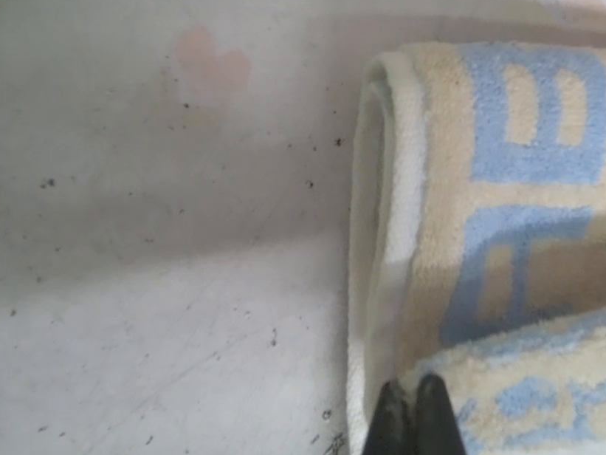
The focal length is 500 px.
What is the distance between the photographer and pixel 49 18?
11.0 cm

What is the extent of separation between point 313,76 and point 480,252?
5.6 centimetres

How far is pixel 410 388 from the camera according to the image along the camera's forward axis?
0.094m

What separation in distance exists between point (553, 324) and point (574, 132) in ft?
0.138

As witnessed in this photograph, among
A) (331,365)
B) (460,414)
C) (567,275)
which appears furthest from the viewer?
(331,365)

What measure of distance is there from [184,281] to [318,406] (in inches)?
1.97

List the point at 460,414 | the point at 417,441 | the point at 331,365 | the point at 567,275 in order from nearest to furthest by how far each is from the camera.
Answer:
the point at 417,441, the point at 460,414, the point at 567,275, the point at 331,365

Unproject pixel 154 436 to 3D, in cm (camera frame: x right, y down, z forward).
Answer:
(-3.4, 4.6, 14.5)

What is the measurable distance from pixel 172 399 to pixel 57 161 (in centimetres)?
6.0

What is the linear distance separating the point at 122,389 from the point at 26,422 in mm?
20

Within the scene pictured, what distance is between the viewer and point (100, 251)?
0.128 meters

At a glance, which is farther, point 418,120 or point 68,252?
point 68,252

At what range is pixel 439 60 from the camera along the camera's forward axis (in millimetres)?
100

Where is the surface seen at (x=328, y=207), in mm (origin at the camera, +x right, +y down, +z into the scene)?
(7, -5, 131)

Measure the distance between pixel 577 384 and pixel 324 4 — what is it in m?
0.100

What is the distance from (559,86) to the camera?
0.339 feet

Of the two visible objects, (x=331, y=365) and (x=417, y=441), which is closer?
(x=417, y=441)

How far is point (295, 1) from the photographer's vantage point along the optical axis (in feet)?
0.373

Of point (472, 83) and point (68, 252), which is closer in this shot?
point (472, 83)

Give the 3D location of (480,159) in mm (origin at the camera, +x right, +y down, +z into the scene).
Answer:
(39, -14, 105)

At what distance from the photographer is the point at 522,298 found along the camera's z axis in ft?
0.408

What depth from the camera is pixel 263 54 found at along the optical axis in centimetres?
11.7

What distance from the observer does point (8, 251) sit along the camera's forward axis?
12.5cm
